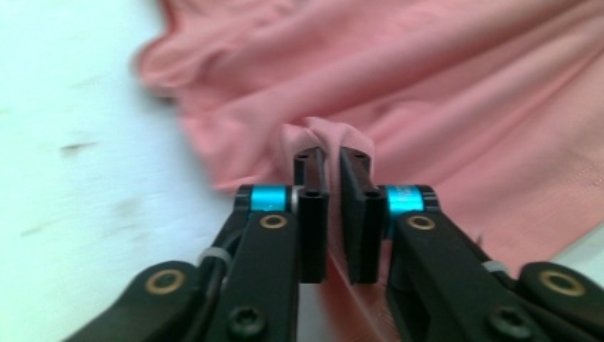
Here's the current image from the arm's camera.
Prompt: How far is the pink fabric at (440, 91) from me, looking through this camera, in cm? Number only.
Response: 15.0

Prompt: The point at (288, 90) vs the point at (336, 203), which is nearer the lens?
Response: point at (336, 203)

Prompt: I'd like the distance from the camera to the point at (20, 305). I need it in cm. Number only.
Response: 11.6

Prompt: checking depth order, the point at (338, 42) or the point at (86, 297) nearer the camera?
Response: point at (86, 297)

